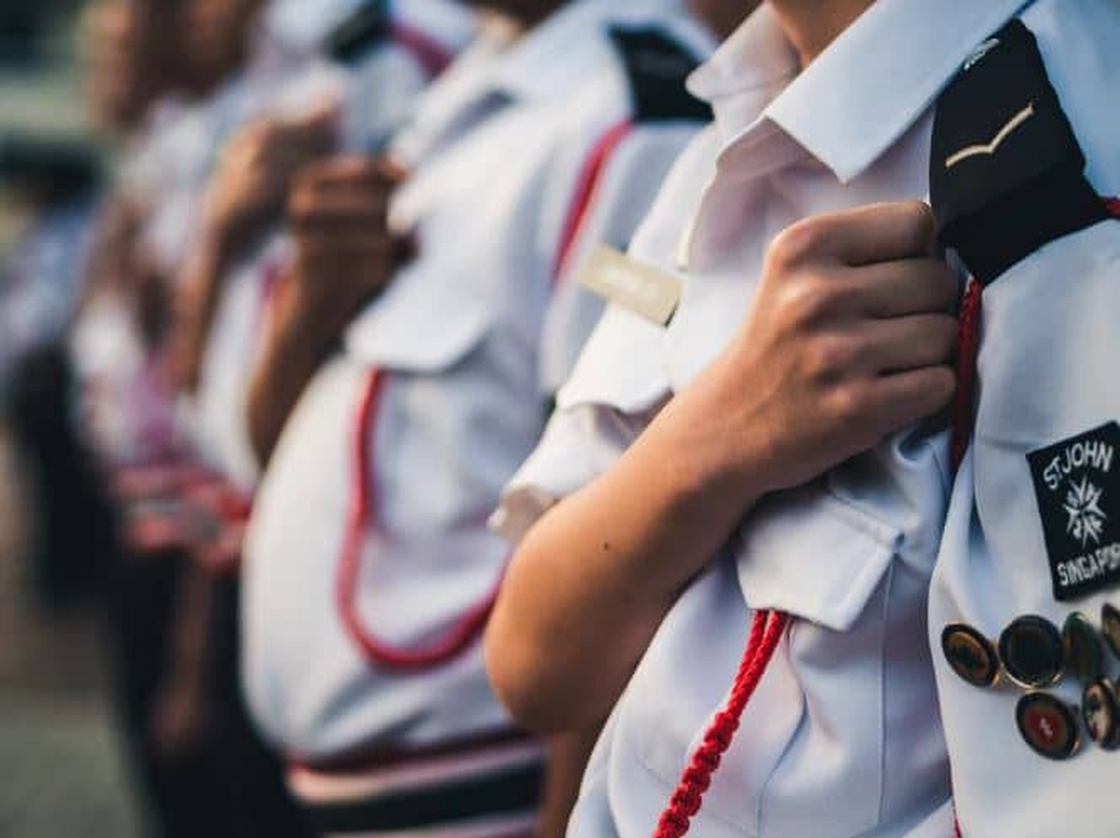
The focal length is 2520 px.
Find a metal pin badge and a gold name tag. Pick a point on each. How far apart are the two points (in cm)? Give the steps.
Metal pin badge: pixel (1033, 653), depth ≈ 93.8 cm
Gold name tag: pixel (633, 285), depth ≈ 120.8 cm
Offset across the image ≈ 20.6 cm
Depth offset = 120.8 - 93.8 = 27.0 cm
Distance = √(offset across the image² + depth offset²) = √(20.6² + 27.0²) = 34.0 cm
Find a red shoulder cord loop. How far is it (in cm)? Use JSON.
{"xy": [353, 558], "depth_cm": 156.5}
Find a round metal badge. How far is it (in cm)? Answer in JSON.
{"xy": [1048, 725], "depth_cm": 93.6}
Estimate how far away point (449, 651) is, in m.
1.542
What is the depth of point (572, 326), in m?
1.434
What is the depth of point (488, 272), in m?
1.528
